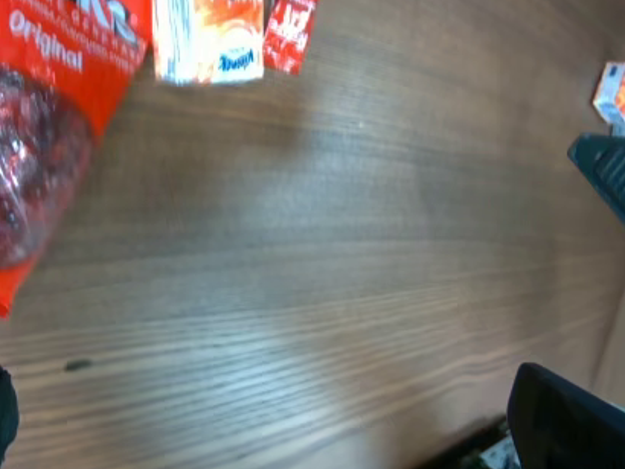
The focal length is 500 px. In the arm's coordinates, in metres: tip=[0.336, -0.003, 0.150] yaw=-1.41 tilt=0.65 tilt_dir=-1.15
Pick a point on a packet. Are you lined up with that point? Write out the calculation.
Packet: at (9, 31)
Going straight down, the gripper lands at: (62, 218)
Gap right in the image ≈ -0.014 m
Gap up in the image ≈ 0.069 m
Image right, in the arm's axes = (cos(yaw), sin(yaw)) = (cos(-1.41), sin(-1.41)) = (0.160, -0.987)
Image up, in the arm's axes = (-sin(yaw), cos(yaw)) = (0.987, 0.160)
Move = gap right × image right + gap up × image up = -0.014 × (0.160, -0.987) + 0.069 × (0.987, 0.160) = (0.066, 0.025) m
Target = tip + move = (0.336, -0.003) + (0.066, 0.025) = (0.402, 0.022) m
Distance to move = √(0.066² + 0.025²) = 0.071 m
Lined up (within 0.02 m)? 0.071 ≥ 0.02, so no
